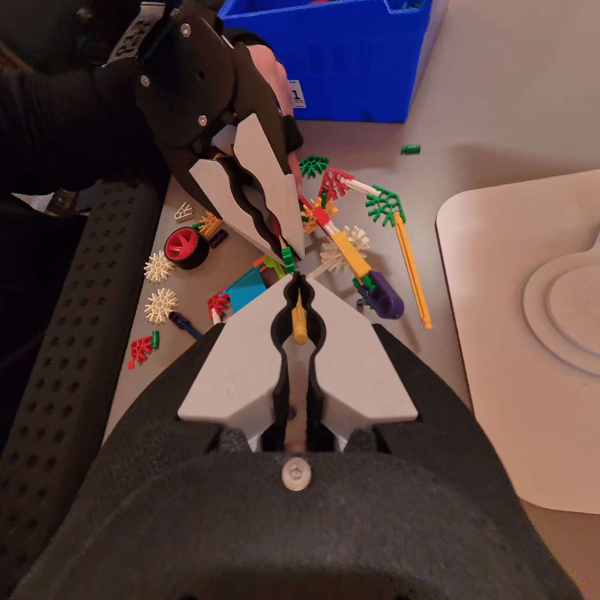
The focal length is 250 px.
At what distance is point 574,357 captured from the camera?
160mm

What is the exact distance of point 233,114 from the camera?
6.44 inches

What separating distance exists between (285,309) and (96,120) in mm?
337

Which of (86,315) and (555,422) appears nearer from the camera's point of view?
(555,422)

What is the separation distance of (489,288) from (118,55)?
27.4 cm

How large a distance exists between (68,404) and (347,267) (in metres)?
0.289

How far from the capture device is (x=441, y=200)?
0.743ft

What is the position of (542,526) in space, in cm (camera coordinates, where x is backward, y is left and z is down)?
(-14.5, -14.0, 13.1)

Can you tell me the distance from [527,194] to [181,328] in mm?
326

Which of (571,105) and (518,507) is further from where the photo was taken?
(571,105)

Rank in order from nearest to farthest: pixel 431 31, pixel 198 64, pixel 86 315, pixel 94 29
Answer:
pixel 94 29, pixel 198 64, pixel 431 31, pixel 86 315

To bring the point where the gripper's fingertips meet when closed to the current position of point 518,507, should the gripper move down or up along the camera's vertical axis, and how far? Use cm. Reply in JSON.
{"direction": "down", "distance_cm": 5.5}

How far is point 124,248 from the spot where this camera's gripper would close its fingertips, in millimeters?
243

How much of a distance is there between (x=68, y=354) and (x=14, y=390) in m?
0.084

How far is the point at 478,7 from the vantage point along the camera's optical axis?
0.951 ft

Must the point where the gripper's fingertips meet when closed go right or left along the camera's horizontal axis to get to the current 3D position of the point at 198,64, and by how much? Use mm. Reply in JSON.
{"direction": "left", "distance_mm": 61}

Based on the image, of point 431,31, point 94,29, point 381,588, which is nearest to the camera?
point 381,588

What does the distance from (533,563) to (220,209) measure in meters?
0.214

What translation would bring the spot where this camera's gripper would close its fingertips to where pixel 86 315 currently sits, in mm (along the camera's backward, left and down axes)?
(-113, 226, 31)

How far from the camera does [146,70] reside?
15.8cm

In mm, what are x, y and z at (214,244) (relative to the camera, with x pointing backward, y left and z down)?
(-272, 93, -60)

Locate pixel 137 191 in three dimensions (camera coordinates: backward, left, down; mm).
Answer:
(-310, 200, -134)

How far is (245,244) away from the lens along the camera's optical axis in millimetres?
268

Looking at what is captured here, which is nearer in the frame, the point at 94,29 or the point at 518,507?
the point at 518,507

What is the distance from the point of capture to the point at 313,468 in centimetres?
5.1

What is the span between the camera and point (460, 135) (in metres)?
0.242

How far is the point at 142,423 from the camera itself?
0.062 meters
